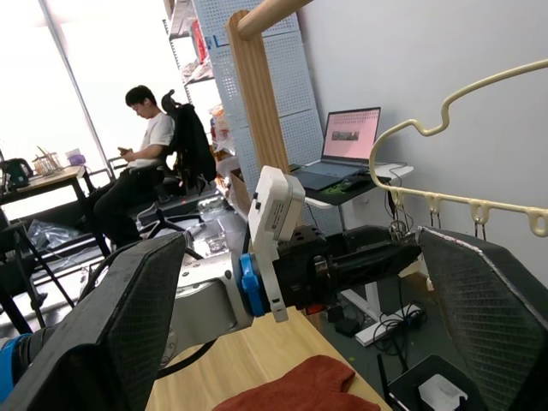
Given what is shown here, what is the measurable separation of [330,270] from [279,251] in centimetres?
4.1

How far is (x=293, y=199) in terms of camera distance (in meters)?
0.230

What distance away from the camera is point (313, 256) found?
253 mm

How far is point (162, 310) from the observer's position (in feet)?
0.276

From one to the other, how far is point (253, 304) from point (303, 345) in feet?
0.872

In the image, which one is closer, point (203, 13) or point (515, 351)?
point (515, 351)

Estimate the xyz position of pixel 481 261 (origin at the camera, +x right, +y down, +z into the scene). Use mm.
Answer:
(46, 13, 74)

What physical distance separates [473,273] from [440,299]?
21 mm

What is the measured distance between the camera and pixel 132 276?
71 millimetres

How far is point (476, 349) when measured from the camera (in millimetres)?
77

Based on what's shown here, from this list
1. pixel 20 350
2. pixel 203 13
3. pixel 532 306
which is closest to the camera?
pixel 532 306

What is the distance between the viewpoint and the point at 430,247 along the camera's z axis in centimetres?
9.9

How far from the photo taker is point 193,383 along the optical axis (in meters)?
0.460

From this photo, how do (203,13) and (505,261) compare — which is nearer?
(505,261)

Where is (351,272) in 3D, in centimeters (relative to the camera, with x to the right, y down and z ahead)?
(6.0, 5.4, 26.0)

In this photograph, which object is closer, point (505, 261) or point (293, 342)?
point (505, 261)

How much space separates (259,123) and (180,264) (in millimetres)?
425

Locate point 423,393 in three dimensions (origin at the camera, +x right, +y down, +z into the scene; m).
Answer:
(0.416, 0.534, 0.927)

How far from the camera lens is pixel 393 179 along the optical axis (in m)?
1.116

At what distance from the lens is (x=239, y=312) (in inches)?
9.85

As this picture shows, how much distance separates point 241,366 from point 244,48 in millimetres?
451

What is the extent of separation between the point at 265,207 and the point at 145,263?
0.158 metres

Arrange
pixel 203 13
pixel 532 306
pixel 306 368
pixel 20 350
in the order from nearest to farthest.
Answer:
pixel 532 306 < pixel 20 350 < pixel 306 368 < pixel 203 13
